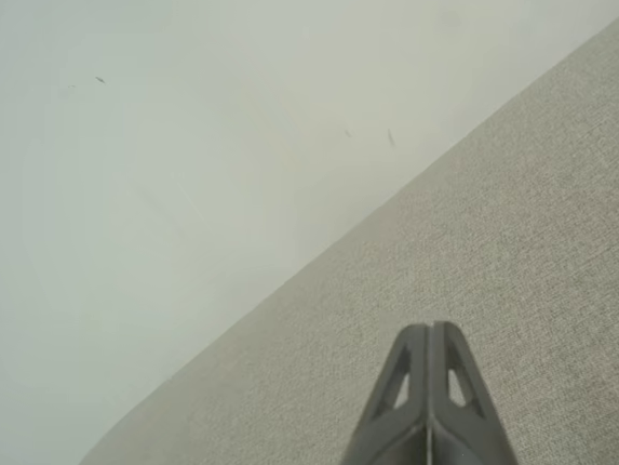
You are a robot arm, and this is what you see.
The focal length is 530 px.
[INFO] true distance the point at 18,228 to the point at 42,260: 1.9 in
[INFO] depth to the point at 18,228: 30.3 in
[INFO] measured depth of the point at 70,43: 25.2 in
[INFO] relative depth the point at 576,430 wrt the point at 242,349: -11.6 in
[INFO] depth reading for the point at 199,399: 17.8 in
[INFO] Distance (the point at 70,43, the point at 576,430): 24.9 in
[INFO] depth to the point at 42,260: 31.1 in
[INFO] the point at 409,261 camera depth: 13.1 in
